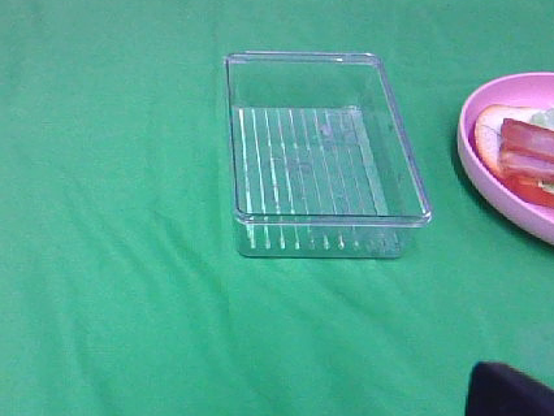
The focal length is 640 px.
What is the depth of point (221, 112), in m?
0.57
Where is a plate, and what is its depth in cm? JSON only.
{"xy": [505, 198], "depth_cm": 48.2}
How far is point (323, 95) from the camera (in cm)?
57.5
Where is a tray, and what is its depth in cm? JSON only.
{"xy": [325, 142], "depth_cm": 55.3}
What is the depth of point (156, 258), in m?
0.46
